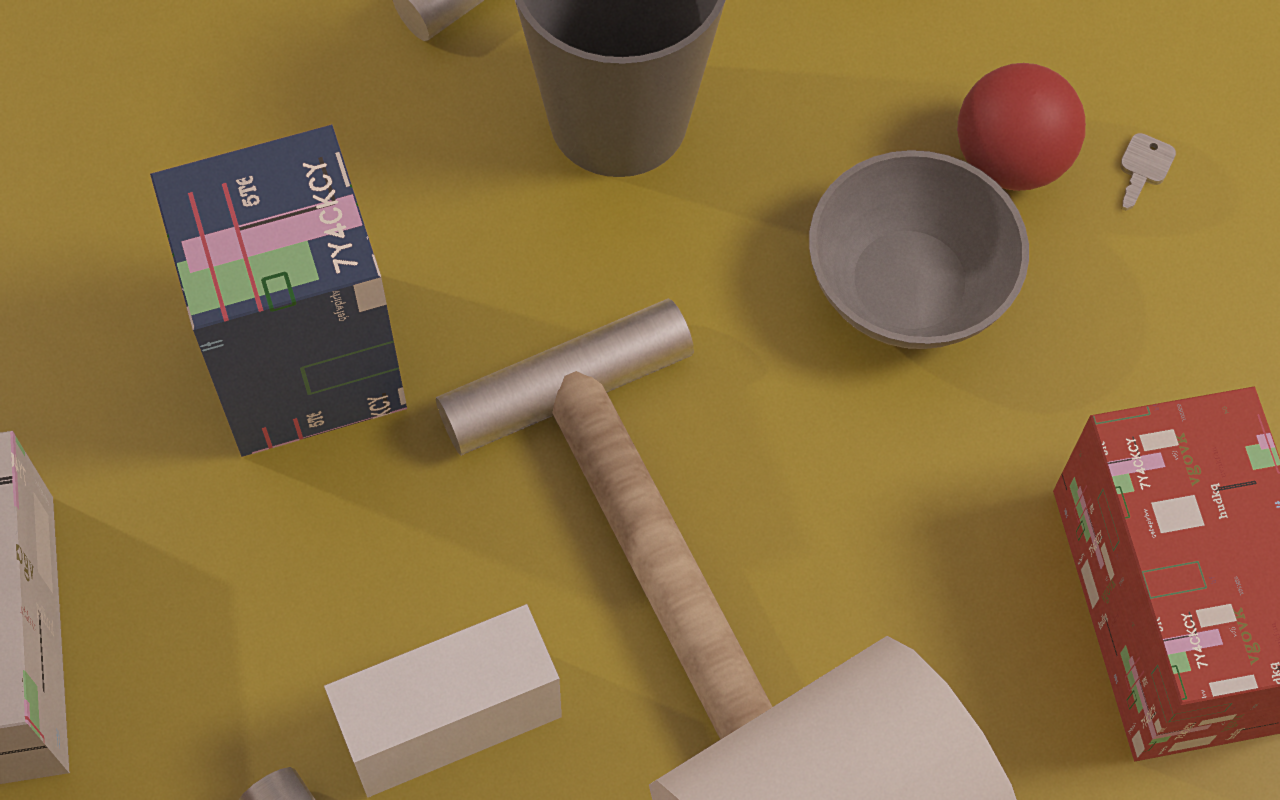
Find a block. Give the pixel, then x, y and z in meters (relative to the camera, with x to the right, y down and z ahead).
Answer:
(446, 700), at (-0.074, 0.115, 0.825)

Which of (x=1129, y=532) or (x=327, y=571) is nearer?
(x=1129, y=532)

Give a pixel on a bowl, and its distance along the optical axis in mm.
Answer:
[918,249], 966 mm

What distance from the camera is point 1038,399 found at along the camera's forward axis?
94.0 centimetres

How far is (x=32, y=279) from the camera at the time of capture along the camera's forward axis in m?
0.958

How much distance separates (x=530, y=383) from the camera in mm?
910

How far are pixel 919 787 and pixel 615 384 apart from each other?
50.1 cm

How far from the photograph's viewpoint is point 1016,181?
95.4 centimetres

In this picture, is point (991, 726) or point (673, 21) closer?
point (991, 726)

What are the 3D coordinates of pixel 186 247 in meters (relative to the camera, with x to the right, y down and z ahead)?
(-0.174, -0.059, 0.827)

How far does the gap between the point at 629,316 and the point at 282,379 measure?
154 mm

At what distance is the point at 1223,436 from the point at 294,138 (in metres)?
0.384

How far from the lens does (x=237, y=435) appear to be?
0.903m

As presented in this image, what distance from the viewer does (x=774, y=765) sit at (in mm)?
438

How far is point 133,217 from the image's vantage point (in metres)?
0.972

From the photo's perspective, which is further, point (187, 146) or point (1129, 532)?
point (187, 146)

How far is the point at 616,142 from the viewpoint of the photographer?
37.36 inches

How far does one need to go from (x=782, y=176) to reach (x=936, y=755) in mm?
576

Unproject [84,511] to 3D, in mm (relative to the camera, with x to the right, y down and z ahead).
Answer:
(-235, 47, 911)
